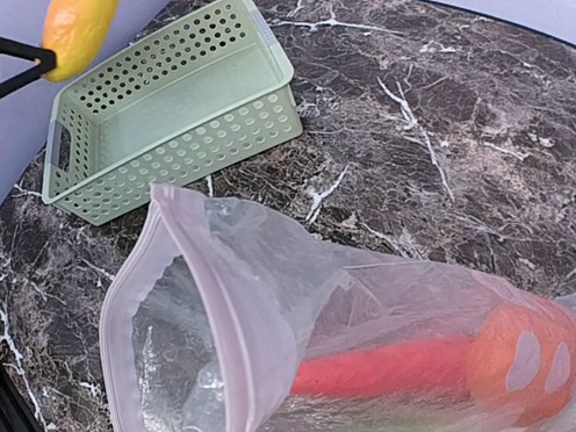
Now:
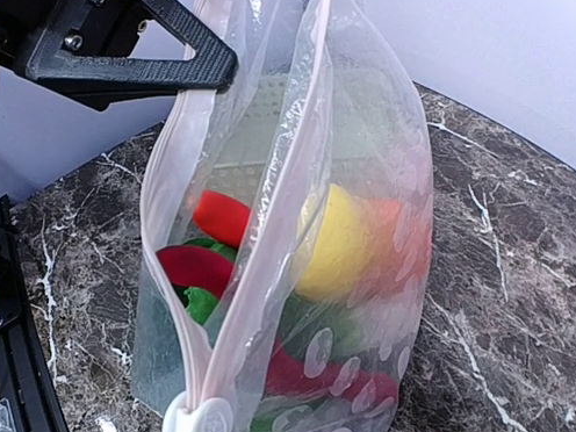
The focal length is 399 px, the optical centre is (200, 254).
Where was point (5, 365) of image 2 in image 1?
[3, 429]
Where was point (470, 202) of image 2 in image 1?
[385, 98]
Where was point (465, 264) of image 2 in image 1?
[395, 173]
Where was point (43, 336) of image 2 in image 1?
[23, 391]
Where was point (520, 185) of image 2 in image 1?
[437, 57]
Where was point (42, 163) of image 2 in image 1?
out of view
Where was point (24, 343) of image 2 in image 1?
[11, 402]
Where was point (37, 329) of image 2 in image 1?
[16, 386]
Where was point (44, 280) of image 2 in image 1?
[5, 336]
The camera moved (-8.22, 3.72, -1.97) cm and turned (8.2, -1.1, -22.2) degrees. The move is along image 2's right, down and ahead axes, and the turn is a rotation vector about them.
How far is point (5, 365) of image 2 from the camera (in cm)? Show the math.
Match in image 1: (3, 429)
Lens distortion: too large to triangulate
Estimated depth ≈ 41.8 cm
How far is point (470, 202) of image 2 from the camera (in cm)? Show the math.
Match in image 1: (385, 98)
Lens distortion: too large to triangulate
Estimated depth ≈ 39.6 cm
